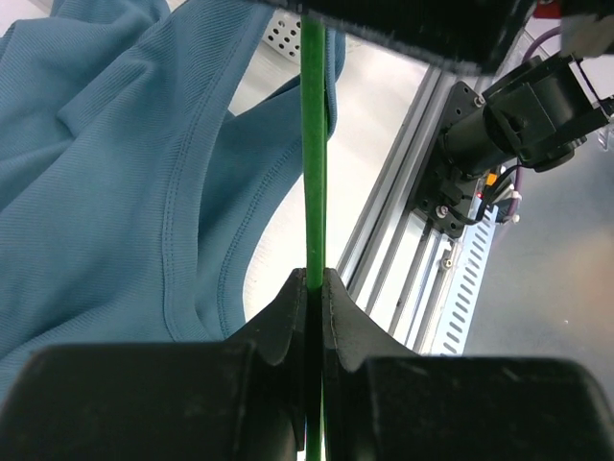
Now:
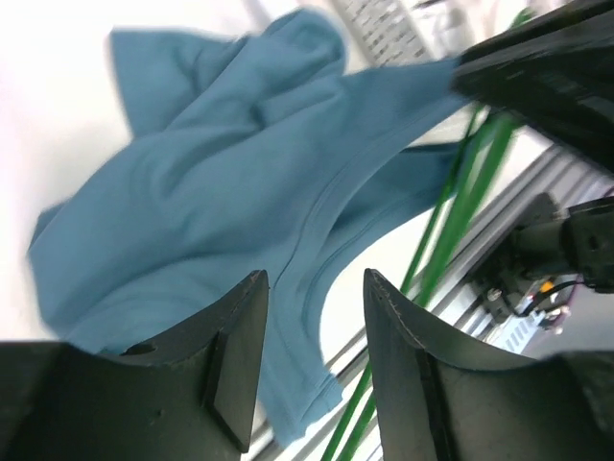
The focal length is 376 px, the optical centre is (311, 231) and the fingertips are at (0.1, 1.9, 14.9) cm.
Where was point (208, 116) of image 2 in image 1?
[6, 145]
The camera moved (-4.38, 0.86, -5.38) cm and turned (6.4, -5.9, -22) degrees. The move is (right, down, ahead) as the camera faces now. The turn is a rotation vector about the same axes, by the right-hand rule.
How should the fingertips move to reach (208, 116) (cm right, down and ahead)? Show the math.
Match in image 1: (6, 145)
Lens distortion: small
With the camera's turn undone = (6, 145) rotated by (-6.4, 5.9, 22) degrees = (113, 102)
Parallax in x = 113 - 208 = -95 px
Pixels from centre = 113 - 311 = -198 px
Depth = (focal length * move right - pixels from centre * move ahead) / parallax = (376 * (-4.38) - (-198) * (-5.38)) / (-95) = (-1646.88 - 1065.24) / (-95) = -2712.12 / (-95) = 28.5 cm
Right of the camera = (x - centre x) * depth / focal length = (208 - 311) * 28.5 / 376 = -7.8 cm
Down from the camera = (y - centre y) * depth / focal length = (116 - 231) * 28.5 / 376 = -8.7 cm
From the fingertips = (right, down, depth) - fingertips = (-7.8, -8.7, 28.5) - (0.1, 1.9, 14.9) = (-7.9, -10.6, 13.6) cm
Would the fingertips close on that exact spot? no
